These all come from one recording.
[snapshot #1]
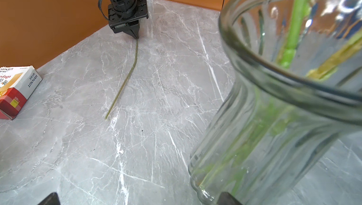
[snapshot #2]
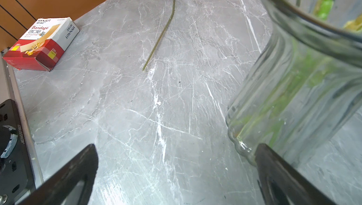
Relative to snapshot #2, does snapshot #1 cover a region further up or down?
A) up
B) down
A
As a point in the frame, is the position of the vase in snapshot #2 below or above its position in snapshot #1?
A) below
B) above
B
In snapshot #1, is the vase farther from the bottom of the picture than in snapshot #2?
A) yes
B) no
B
